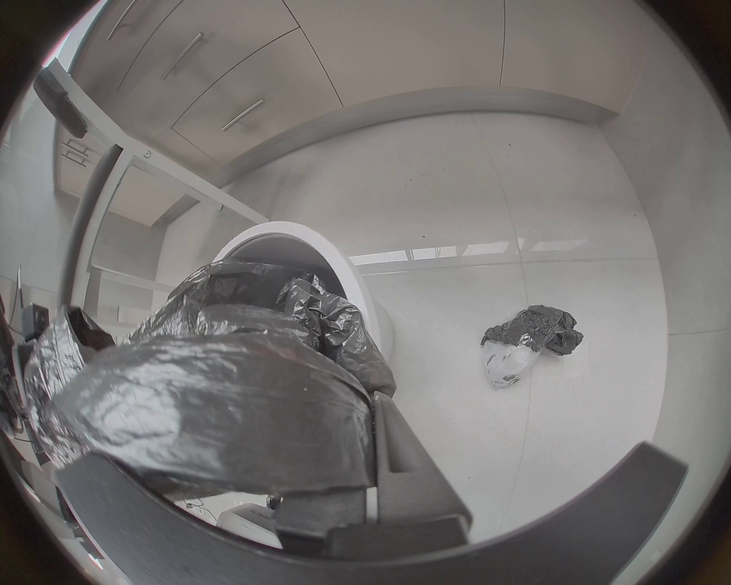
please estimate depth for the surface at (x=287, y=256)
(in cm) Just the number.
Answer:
17.8
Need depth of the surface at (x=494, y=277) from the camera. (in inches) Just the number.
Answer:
12.7
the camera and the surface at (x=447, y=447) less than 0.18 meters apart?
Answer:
nope
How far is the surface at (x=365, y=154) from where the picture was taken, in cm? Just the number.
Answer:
44.6
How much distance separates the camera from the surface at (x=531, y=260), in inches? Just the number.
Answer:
11.8
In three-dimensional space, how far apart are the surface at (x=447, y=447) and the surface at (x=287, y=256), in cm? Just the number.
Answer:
40.7
